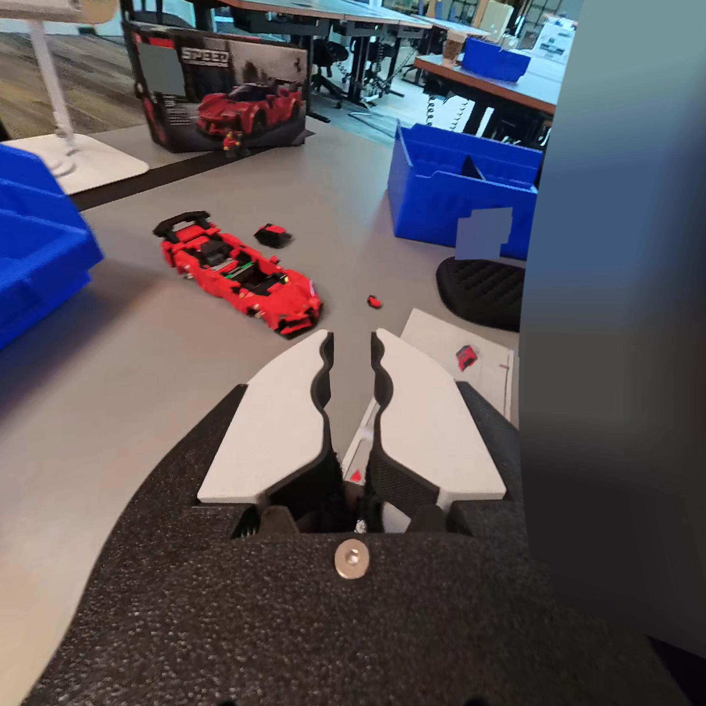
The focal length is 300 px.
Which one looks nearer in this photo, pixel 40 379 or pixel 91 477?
pixel 91 477

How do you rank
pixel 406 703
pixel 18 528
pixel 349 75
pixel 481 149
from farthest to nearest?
1. pixel 349 75
2. pixel 481 149
3. pixel 18 528
4. pixel 406 703

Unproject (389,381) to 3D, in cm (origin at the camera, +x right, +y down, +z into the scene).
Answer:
(1.2, 0.9, 9.6)

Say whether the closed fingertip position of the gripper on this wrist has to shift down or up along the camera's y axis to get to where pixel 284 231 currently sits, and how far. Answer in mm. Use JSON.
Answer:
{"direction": "up", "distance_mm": 149}

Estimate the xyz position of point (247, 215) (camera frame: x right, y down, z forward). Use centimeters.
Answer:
(-14.9, -19.4, 41.8)

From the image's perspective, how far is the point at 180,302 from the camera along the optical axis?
0.965ft

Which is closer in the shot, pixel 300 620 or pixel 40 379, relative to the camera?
pixel 300 620

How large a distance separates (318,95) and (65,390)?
450.8cm

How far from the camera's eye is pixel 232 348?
0.272 m

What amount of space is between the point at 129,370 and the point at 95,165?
0.374 metres

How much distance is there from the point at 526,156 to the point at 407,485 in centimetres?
68.4

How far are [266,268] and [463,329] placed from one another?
0.774 feet

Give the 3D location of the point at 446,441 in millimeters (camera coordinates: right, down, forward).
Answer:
(24, 22, 75)

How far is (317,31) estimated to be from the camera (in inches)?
92.02

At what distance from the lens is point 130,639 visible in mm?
42

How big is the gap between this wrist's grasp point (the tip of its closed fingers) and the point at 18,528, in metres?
0.218

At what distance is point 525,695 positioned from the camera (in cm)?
3.7

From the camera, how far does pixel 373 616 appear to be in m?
0.044

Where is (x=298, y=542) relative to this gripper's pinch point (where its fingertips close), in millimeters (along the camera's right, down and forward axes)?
(-9, 42, -92)

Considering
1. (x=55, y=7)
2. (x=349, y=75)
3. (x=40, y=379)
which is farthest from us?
(x=349, y=75)

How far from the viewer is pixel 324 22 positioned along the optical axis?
2.399 metres

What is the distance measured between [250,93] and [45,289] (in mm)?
488

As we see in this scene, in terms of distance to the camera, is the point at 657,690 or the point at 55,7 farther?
the point at 55,7

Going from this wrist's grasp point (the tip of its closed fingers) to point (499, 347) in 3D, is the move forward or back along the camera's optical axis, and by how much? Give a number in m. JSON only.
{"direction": "forward", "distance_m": 0.198}

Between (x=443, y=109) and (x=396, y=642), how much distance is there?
4929 millimetres

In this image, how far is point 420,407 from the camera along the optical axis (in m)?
0.085

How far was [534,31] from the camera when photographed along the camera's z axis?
4.560 meters
